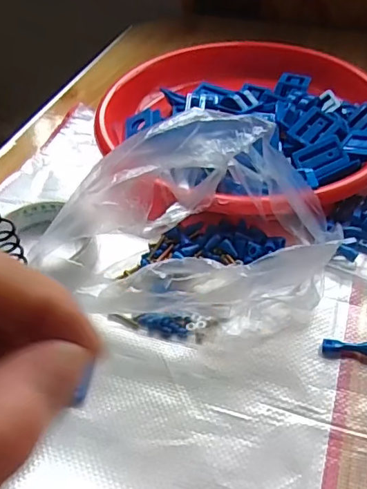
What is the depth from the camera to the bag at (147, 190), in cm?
36.8
